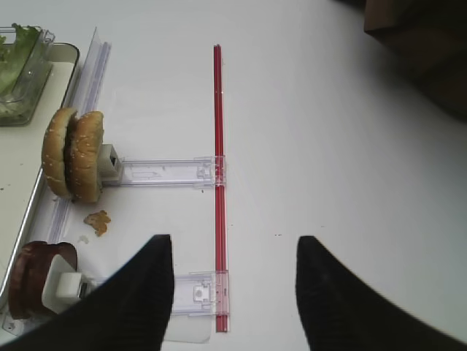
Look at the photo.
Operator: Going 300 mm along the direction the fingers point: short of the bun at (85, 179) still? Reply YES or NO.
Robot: NO
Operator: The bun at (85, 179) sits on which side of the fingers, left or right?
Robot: left
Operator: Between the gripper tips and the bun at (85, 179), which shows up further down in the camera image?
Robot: the gripper tips
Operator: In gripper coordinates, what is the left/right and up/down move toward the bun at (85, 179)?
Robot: left by 136 mm, down by 59 mm
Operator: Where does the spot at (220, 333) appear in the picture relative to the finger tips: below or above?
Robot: below
